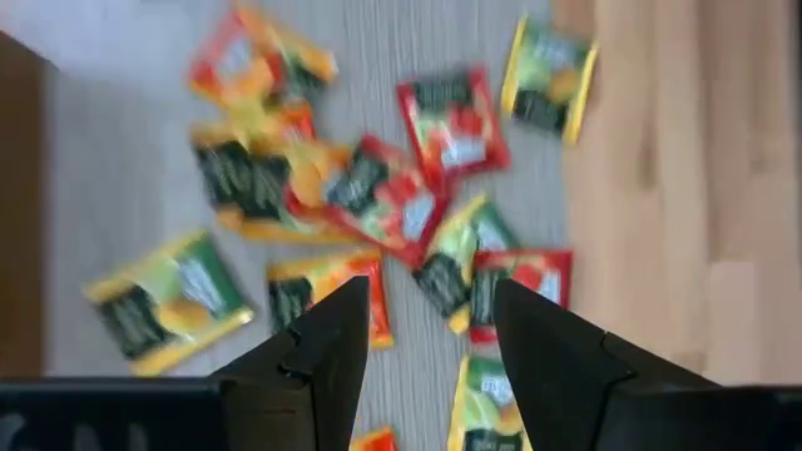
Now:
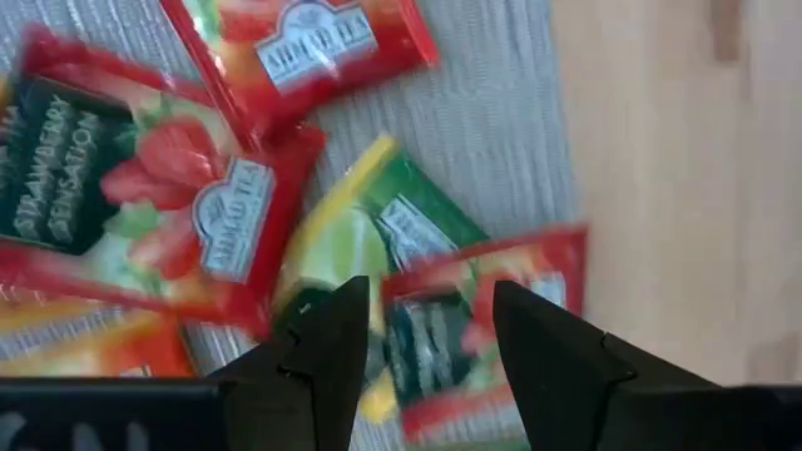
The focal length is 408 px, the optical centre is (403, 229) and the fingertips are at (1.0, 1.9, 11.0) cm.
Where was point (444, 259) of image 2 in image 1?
[501, 254]
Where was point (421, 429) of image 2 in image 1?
[479, 343]
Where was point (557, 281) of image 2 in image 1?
[556, 273]
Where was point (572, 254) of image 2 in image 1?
[564, 262]
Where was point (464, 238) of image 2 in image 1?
[513, 246]
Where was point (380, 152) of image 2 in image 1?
[481, 201]
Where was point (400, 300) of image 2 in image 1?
[480, 268]
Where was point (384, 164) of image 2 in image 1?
[481, 207]
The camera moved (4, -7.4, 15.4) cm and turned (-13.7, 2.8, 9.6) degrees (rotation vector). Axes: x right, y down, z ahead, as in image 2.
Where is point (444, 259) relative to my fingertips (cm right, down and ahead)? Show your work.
Match in image 1: (501, 254)
Lens distortion: small
Corrected for the turn = (501, 254) rotated by (13.7, -2.8, -9.6) degrees = (476, 141)
Shift in y = 141 - 259 = -118 px
Pixels from centre = 141 - 229 = -88 px
Depth = (focal length × move down - pixels from centre × move ahead) / shift = (408 × (-7.4) - (-88) × 15.4) / (-118) = (-3019.2 - (-1355.2)) / (-118) = -1664 / (-118) = 14.1 cm
Right of the camera = (x - centre x) × depth / focal length = (444 - 403) × 14.1 / 408 = 1.4 cm
Down from the camera = (y - centre y) × depth / focal length = (259 - 229) × 14.1 / 408 = 1.0 cm
From the fingertips = (right, down, depth) - fingertips = (1.4, 1.0, 14.1) - (1.0, 1.9, 11.0) = (0.4, -0.9, 3.1) cm
Would the fingertips close on that exact spot? no
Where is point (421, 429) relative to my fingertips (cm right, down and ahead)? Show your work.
Match in image 1: (479, 343)
Lens distortion: small
Corrected for the turn = (479, 343) rotated by (13.7, -2.8, -9.6) degrees = (466, 231)
Shift in y = 231 - 429 = -198 px
Pixels from centre = 231 - 229 = 2 px
Depth = (focal length × move down - pixels from centre × move ahead) / shift = (408 × (-7.4) - 2 × 15.4) / (-198) = (-3019.2 - 30.8) / (-198) = -3050 / (-198) = 15.4 cm
Right of the camera = (x - centre x) × depth / focal length = (421 - 403) × 15.4 / 408 = 0.7 cm
Down from the camera = (y - centre y) × depth / focal length = (429 - 229) × 15.4 / 408 = 7.5 cm
From the fingertips = (right, down, depth) - fingertips = (0.7, 7.5, 15.4) - (1.0, 1.9, 11.0) = (-0.3, 5.6, 4.4) cm
Would the fingertips close on that exact spot? no
